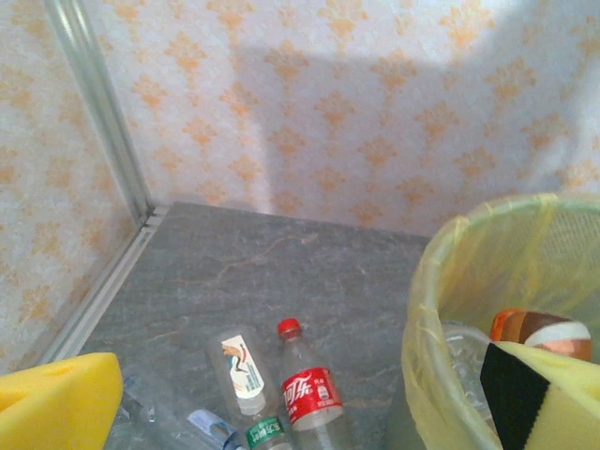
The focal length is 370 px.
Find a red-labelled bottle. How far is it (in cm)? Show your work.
Pixel: (313, 402)
Endpoints: (283, 394), (332, 379)
Size in the image = √((332 − 283)² + (394 − 379)²) = 51 px
Real size ≈ 5.9 cm
Distance from the camera = focal length × real size ÷ size in the image = 370 × 5.9 ÷ 51 = 42.8 cm
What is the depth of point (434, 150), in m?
0.543
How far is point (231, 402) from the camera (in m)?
0.420
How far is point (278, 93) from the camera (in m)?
0.527
